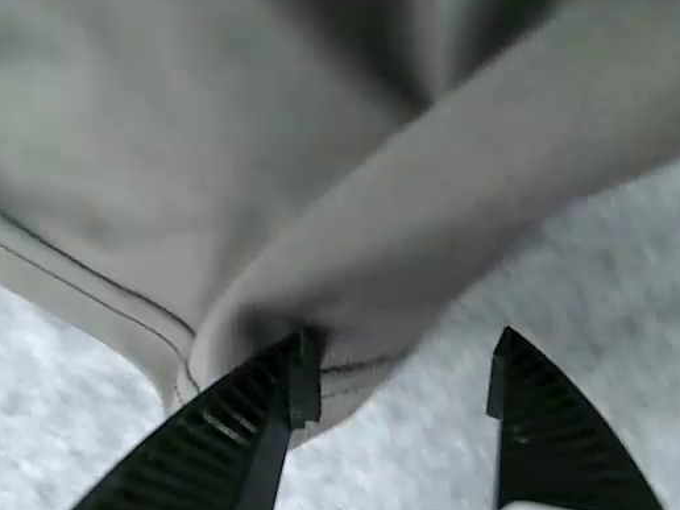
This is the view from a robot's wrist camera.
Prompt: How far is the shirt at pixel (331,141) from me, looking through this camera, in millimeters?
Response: ~136 mm

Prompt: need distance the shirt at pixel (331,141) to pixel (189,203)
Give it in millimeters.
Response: ~37 mm

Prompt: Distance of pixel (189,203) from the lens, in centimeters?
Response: ~14.3 cm

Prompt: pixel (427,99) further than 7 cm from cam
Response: yes

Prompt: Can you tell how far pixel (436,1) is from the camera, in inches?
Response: ~4.9 in

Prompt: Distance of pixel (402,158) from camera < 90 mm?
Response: no

